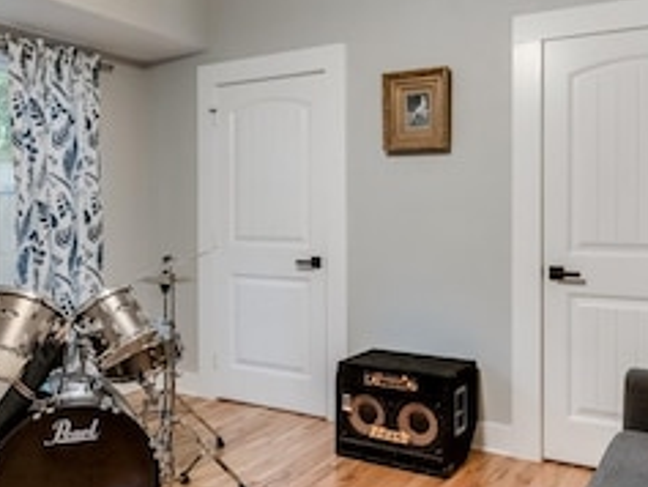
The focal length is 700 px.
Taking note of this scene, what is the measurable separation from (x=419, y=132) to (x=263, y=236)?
1.12 m

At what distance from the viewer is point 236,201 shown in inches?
163

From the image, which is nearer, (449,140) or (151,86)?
(449,140)

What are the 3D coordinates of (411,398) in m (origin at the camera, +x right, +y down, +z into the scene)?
(0.37, 0.68, 3.20)

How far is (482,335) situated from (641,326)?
67cm

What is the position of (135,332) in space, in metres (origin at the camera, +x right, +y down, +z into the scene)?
(-0.69, 0.32, 2.50)

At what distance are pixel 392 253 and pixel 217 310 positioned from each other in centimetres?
124

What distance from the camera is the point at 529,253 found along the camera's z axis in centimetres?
327

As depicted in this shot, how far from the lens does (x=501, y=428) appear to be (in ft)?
11.1

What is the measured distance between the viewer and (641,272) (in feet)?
10.1

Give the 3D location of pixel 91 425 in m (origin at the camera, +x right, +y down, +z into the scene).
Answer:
(-0.74, 0.57, 2.18)

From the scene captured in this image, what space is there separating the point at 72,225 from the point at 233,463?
156 cm

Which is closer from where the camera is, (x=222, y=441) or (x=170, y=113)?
(x=222, y=441)

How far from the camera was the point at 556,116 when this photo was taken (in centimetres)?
319

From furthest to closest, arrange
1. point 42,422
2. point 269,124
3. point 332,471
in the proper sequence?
point 269,124 > point 332,471 > point 42,422

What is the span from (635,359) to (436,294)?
0.90m

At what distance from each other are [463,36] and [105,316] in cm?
212

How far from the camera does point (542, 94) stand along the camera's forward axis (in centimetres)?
321

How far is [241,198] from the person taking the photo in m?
4.11

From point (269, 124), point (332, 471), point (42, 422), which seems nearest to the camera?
point (42, 422)

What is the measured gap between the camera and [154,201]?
14.6 feet

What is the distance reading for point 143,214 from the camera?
4.40 metres
